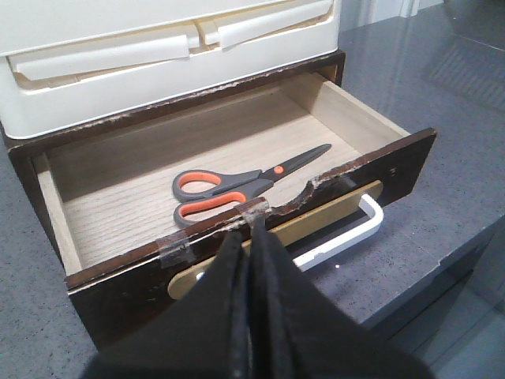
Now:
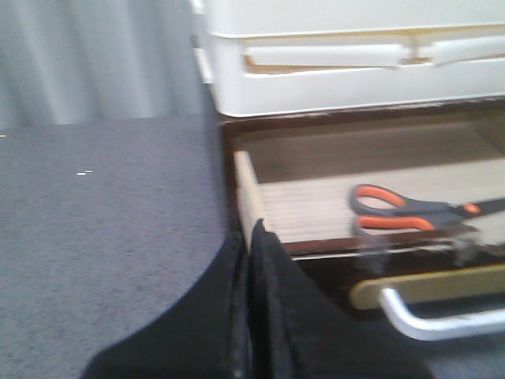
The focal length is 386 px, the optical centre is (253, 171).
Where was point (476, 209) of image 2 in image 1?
[281, 170]
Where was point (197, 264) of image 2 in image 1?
[42, 291]
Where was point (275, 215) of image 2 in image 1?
[100, 227]
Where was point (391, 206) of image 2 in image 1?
[212, 186]
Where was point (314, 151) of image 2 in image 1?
[137, 146]
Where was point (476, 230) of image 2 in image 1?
[263, 200]
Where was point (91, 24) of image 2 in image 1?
out of view
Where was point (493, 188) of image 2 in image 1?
[298, 146]
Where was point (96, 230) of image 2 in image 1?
out of view
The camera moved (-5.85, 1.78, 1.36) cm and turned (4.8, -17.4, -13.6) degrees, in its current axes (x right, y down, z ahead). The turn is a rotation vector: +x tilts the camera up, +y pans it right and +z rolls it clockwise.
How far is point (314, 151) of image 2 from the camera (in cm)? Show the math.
Match in image 1: (137, 146)
Lens distortion: small
With the camera's turn undone = (137, 146) rotated by (-4.8, 17.4, 13.6) degrees = (262, 167)
Disparity in x = 262 - 314 = -52 px
Pixels from centre = 262 - 253 = 9 px
Depth = (focal length * move right - pixels from centre * move ahead) / disparity = (386 * (-5.85) - 9 * 1.36) / (-52) = (-2258.1 - 12.24) / (-52) = -2270.34 / (-52) = 43.7 cm
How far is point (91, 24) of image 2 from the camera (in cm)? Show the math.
Match in image 1: out of view, so can't triangulate
Estimated depth ~ 66.4 cm
